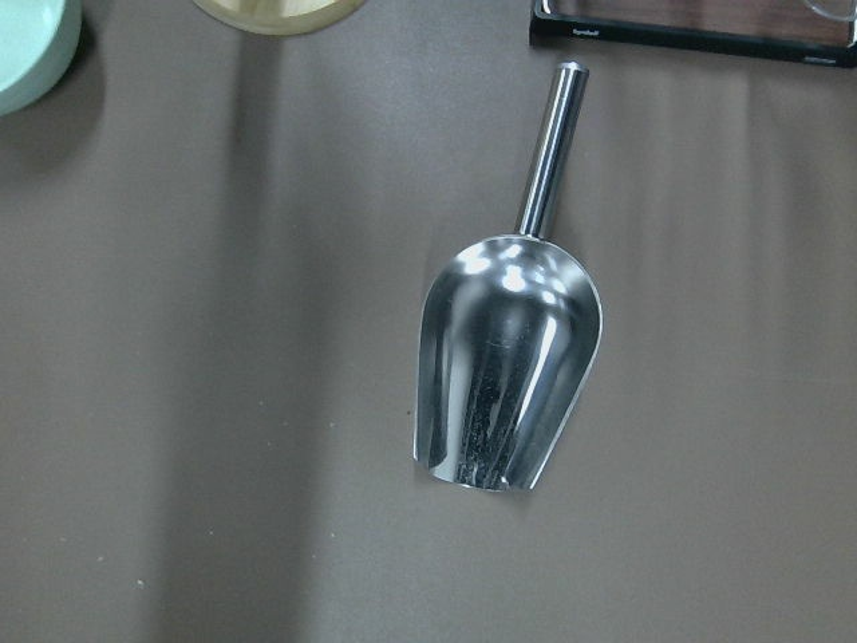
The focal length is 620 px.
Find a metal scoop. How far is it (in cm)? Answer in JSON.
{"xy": [510, 335], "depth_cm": 34.7}
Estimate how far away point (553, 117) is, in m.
0.327
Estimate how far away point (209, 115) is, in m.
0.374
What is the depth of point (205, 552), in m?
0.358
